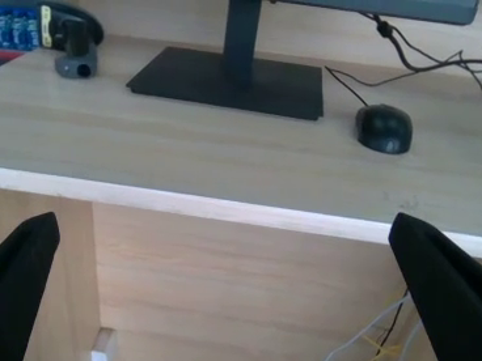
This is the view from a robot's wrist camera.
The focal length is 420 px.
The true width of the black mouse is 5 cm.
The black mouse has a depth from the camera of 42 cm.
